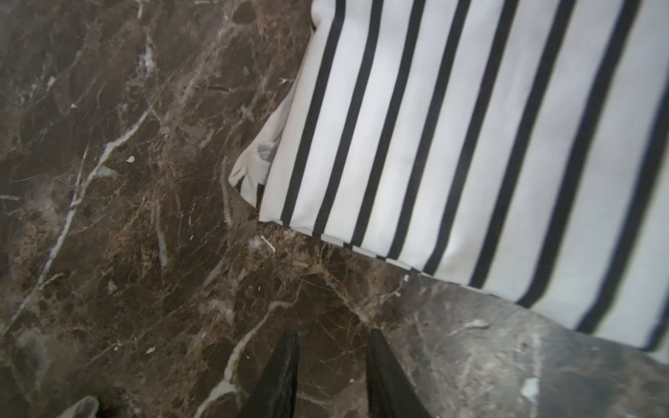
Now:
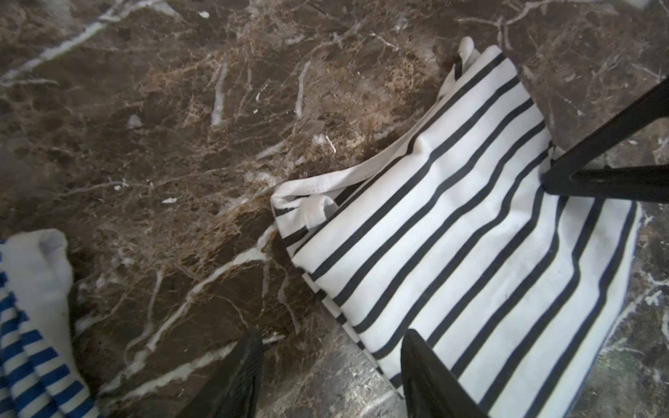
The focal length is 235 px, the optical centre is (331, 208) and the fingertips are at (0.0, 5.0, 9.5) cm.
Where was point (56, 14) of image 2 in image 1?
[49, 218]
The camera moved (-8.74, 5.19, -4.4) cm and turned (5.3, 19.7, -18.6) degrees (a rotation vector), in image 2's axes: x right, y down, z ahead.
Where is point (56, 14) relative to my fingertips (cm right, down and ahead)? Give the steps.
Same point in image 1: (49, 218)
Lens distortion: small
With the camera's turn undone = (49, 218) rotated by (-5.3, -19.7, 18.6) degrees = (-276, 72)
Parallax in x = -276 − 56 = -332 px
Pixels from centre = -276 − 331 = -607 px
Depth = (focal length × move right − pixels from centre × move ahead) / parallax = (235 × (-8.74) − (-607) × (-4.4)) / (-332) = (-2053.9 − 2670.8) / (-332) = -4724.7 / (-332) = 14.2 cm
Right of the camera ≈ -16.7 cm
Down from the camera ≈ -11.0 cm
From the fingertips = (right, down, depth) − fingertips = (-16.7, -11.0, 14.2) − (0.0, 5.0, 9.5) = (-16.7, -16.0, 4.7) cm
Would closing now pinch that exact spot? no
